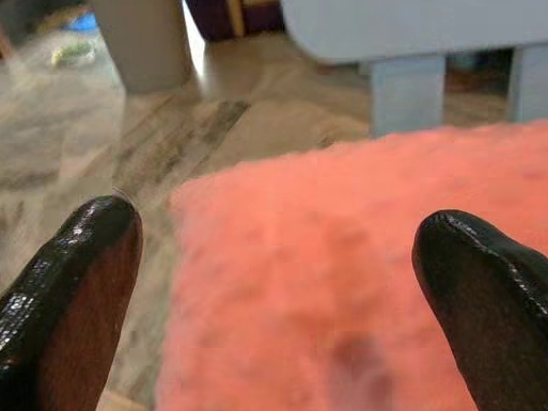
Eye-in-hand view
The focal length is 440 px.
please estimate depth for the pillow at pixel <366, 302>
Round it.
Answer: Depth: 15 centimetres.
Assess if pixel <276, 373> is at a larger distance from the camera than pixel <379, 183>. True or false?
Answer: false
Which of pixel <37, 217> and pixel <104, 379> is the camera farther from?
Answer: Pixel <37, 217> is farther.
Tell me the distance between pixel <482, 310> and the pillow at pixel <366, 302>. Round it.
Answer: Just about 8 centimetres.
